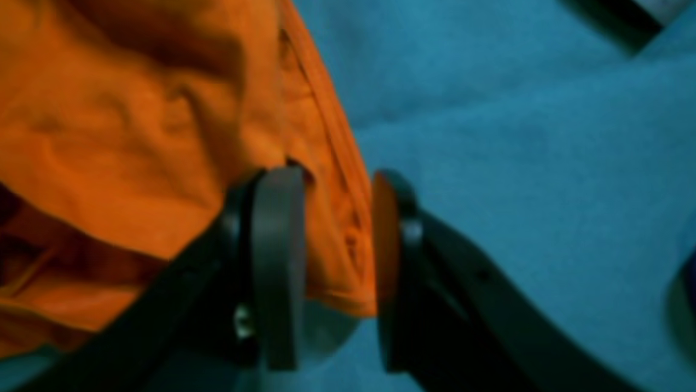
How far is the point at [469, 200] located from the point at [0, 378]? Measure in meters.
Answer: 0.205
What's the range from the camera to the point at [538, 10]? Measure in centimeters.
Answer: 18.7
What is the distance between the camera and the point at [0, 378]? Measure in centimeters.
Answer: 18.4
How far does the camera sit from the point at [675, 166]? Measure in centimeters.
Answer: 17.7
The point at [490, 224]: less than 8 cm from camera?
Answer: no
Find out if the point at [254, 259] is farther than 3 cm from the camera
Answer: yes
